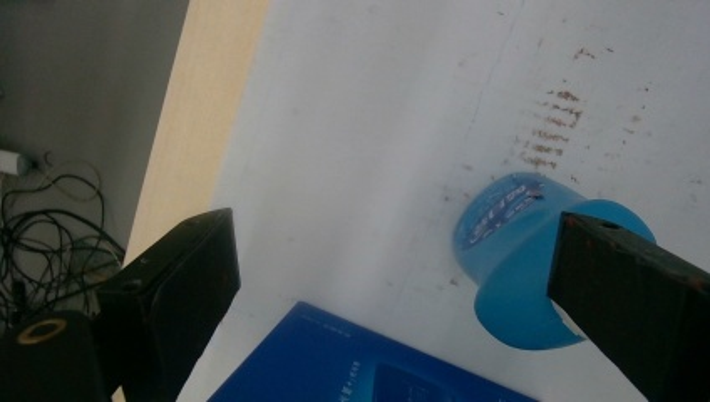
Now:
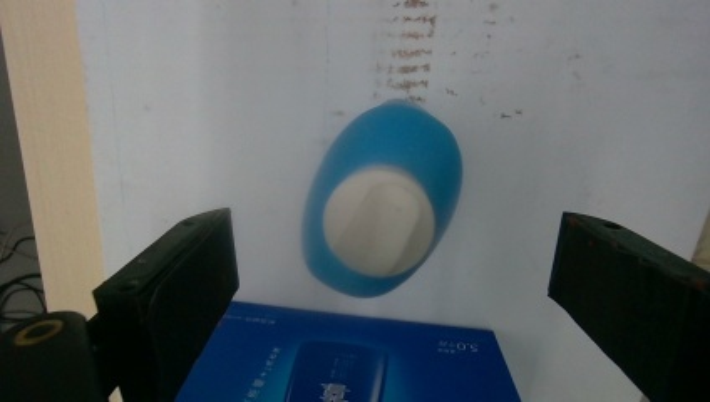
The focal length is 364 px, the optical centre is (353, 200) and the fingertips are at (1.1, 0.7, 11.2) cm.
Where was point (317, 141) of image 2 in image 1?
[440, 186]
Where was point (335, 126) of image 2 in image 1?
[461, 178]
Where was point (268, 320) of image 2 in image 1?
[344, 333]
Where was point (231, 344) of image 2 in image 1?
[314, 345]
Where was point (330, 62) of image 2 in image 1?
[475, 123]
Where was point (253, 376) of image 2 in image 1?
[341, 383]
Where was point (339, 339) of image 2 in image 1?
[407, 368]
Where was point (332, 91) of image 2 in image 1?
[468, 147]
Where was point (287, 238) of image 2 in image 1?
[381, 262]
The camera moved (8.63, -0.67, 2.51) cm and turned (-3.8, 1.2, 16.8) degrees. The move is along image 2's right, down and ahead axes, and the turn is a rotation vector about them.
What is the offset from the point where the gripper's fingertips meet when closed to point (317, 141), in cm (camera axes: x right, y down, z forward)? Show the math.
Same point in image 1: (440, 186)
Lens distortion: small
Corrected for the turn = (440, 186) rotated by (3.8, -1.2, -16.8) degrees = (421, 139)
Parallax in x = 421 - 317 = 104 px
Pixels from centre = 421 - 353 = 68 px
Depth = (focal length × move right - pixels from centre × move ahead) / parallax = (364 × 8.63 - 68 × 2.51) / 104 = (3141.32 - 170.68) / 104 = 2970.64 / 104 = 28.6 cm
Right of the camera = (x - centre x) × depth / focal length = (317 - 353) × 28.6 / 364 = -2.8 cm
Down from the camera = (y - centre y) × depth / focal length = (141 - 200) × 28.6 / 364 = -4.6 cm
From the fingertips = (right, down, depth) - fingertips = (-2.8, -4.6, 28.6) - (1.1, 0.7, 11.2) = (-3.9, -5.3, 17.4) cm
Would closing now pinch that exact spot? no
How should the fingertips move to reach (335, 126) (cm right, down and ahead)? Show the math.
Same point in image 1: (461, 178)
Lens distortion: small
Corrected for the turn = (461, 178) rotated by (3.8, -1.2, -16.8) degrees = (439, 125)
Parallax in x = 439 - 335 = 104 px
Pixels from centre = 439 - 353 = 86 px
Depth = (focal length × move right - pixels from centre × move ahead) / parallax = (364 × 8.63 - 86 × 2.51) / 104 = (3141.32 - 215.86) / 104 = 2925.46 / 104 = 28.1 cm
Right of the camera = (x - centre x) × depth / focal length = (335 - 353) × 28.1 / 364 = -1.4 cm
Down from the camera = (y - centre y) × depth / focal length = (126 - 200) × 28.1 / 364 = -5.7 cm
From the fingertips = (right, down, depth) - fingertips = (-1.4, -5.7, 28.1) - (1.1, 0.7, 11.2) = (-2.5, -6.4, 16.9) cm
Would closing now pinch that exact spot? no
